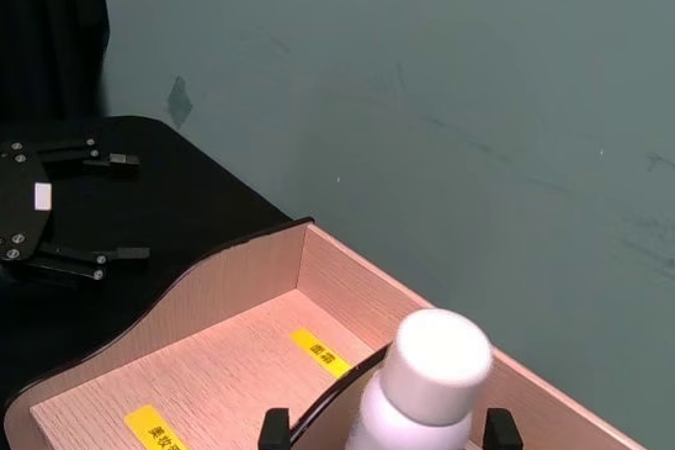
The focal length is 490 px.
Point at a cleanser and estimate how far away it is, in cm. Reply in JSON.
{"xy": [419, 429], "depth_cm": 16.9}
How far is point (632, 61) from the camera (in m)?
0.310
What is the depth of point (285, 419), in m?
0.152
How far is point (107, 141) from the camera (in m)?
0.665
